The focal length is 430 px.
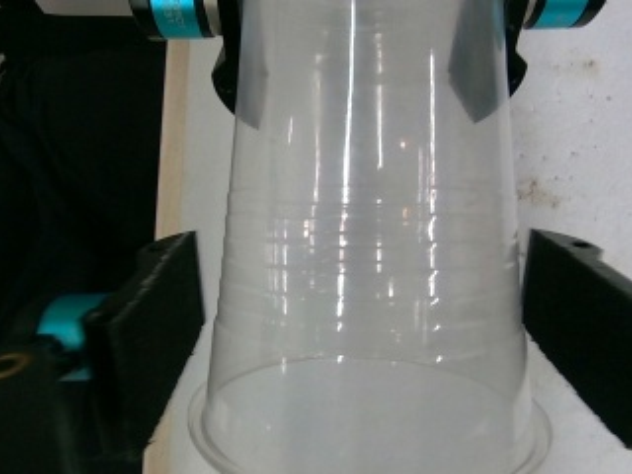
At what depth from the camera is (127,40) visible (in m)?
0.418

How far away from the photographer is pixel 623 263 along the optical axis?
20.0 cm

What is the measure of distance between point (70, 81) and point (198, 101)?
0.792 ft

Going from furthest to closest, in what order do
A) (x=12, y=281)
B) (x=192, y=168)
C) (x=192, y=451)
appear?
1. (x=12, y=281)
2. (x=192, y=168)
3. (x=192, y=451)

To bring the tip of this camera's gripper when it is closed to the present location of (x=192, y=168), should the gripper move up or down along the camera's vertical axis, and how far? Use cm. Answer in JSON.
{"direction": "up", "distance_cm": 4.3}

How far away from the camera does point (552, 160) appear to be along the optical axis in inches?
8.28

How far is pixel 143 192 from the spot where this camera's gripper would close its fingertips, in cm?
31.0

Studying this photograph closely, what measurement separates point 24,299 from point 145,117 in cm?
18.1

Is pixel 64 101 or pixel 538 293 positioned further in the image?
pixel 64 101

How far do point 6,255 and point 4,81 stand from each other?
0.536ft

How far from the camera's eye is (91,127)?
377mm

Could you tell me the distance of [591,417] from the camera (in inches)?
7.44

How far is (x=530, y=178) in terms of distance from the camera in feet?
0.685

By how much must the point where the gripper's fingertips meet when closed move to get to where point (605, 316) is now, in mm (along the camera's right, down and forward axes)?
(41, 5, -40)

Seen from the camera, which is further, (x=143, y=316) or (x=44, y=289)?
(x=44, y=289)

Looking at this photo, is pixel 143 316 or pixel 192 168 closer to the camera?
pixel 143 316

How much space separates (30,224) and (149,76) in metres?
0.165

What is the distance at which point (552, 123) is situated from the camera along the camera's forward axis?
21.4cm

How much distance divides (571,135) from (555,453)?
15.0 cm

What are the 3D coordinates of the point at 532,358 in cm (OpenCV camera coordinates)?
(9.8, 5.5, 19.4)

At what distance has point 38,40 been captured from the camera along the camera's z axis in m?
0.431

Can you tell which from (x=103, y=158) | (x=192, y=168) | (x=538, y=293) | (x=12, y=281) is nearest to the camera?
(x=538, y=293)

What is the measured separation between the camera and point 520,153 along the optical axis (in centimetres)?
21.1

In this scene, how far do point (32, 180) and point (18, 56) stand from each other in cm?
14.7

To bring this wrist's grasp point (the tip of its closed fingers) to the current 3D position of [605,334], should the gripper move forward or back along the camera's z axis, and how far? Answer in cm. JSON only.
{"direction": "back", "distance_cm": 3.9}

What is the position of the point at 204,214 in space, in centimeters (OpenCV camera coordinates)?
(-5.5, -1.1, 21.0)

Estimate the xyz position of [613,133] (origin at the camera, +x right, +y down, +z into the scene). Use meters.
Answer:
(0.148, -0.052, 0.212)
